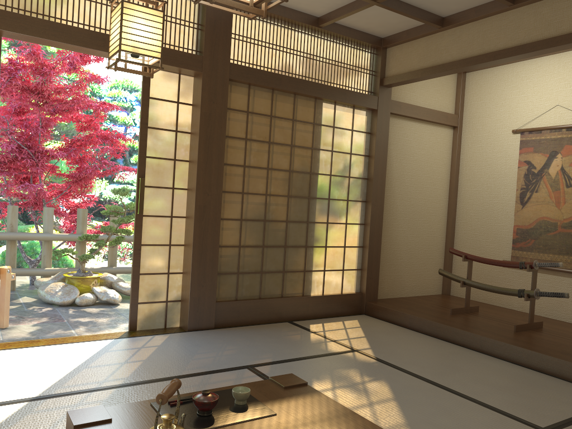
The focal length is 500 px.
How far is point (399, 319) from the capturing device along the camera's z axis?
197 inches

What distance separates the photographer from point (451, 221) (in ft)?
20.1

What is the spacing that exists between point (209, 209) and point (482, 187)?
11.1ft

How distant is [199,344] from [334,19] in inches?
125

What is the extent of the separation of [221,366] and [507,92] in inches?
175

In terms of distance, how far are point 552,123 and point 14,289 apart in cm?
642

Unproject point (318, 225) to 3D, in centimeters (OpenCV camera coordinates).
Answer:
(34, 12, 511)

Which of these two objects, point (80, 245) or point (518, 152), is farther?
point (80, 245)

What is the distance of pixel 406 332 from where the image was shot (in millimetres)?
4689

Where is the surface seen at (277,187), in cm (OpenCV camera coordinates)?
(-8, -26, 481)

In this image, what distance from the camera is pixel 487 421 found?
2.79 meters

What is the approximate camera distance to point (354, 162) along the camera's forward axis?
5.33 metres

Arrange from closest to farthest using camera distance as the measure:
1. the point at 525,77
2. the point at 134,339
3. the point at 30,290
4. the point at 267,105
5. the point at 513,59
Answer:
the point at 134,339 < the point at 513,59 < the point at 267,105 < the point at 525,77 < the point at 30,290

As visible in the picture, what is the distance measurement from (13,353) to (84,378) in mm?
748

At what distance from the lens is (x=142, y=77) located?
13.6 ft

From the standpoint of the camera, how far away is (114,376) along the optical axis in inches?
123

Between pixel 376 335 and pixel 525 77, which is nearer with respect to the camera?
pixel 376 335

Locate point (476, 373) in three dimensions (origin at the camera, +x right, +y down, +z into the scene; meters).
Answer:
(1.39, 1.16, 3.62)

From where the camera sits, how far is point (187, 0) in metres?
4.21

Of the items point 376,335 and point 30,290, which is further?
point 30,290

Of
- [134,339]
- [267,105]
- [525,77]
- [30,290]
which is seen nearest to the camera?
[134,339]

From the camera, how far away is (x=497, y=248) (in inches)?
224

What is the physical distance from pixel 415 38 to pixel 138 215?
10.6 feet
